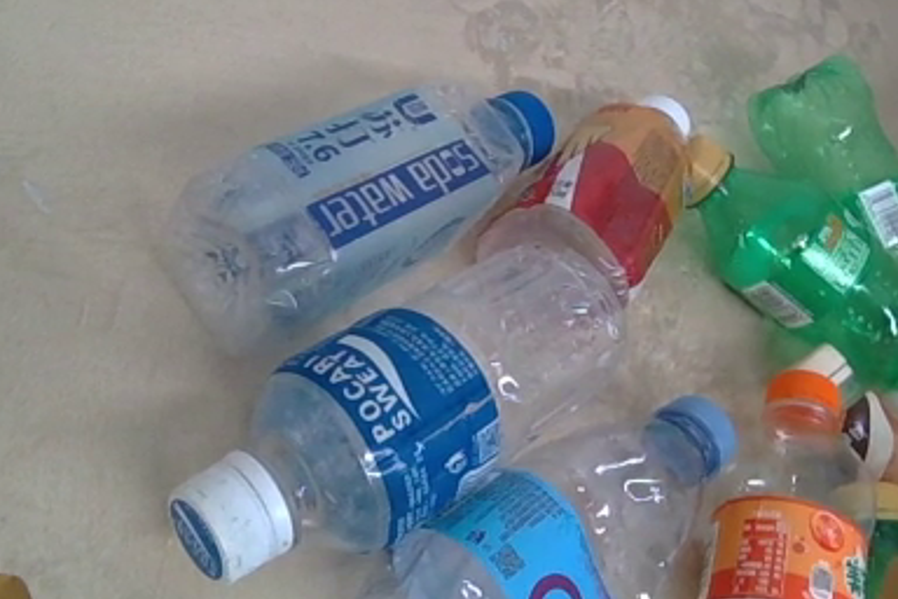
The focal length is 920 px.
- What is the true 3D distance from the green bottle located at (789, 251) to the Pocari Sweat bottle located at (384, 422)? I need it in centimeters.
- 24.0 centimeters
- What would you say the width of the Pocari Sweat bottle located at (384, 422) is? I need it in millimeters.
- 59 millimeters
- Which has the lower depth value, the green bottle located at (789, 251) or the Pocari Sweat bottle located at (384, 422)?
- the Pocari Sweat bottle
